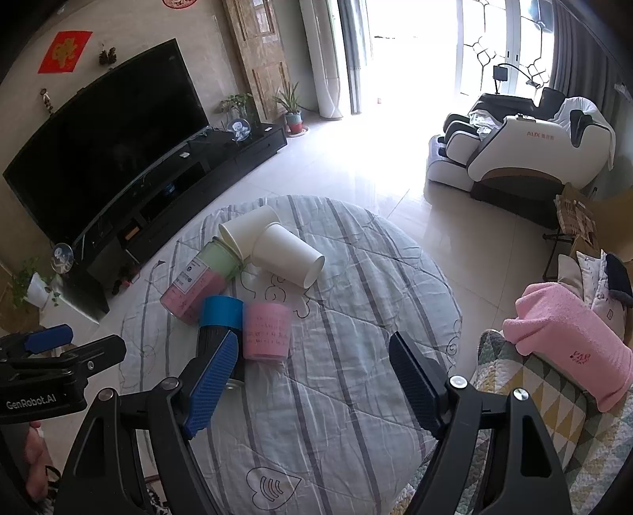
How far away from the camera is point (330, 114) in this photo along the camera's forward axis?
2.272 metres

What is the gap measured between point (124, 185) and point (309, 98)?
2.148 m

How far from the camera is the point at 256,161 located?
183.7 centimetres

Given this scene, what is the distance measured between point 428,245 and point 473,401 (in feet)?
4.363

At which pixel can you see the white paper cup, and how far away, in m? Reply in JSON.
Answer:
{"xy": [286, 253], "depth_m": 0.327}

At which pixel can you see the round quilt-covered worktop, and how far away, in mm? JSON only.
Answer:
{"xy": [356, 396], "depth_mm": 263}

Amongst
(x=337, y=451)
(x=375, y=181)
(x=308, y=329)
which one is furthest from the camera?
(x=375, y=181)

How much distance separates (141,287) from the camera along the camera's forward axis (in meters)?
0.410

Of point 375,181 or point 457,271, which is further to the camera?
point 375,181

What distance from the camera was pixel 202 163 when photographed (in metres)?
1.490

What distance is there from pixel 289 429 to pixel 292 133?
8.168ft

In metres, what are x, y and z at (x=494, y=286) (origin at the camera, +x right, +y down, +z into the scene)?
(0.970, 0.080, 1.031)

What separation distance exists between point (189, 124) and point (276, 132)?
74.4 centimetres

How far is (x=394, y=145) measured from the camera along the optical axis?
6.060 ft

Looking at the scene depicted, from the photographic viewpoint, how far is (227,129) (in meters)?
1.635

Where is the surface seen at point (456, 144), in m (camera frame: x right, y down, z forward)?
(0.911, -0.803, 1.192)

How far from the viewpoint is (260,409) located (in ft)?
0.880

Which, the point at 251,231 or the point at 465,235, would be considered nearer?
the point at 251,231

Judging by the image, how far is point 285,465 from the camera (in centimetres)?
22.3
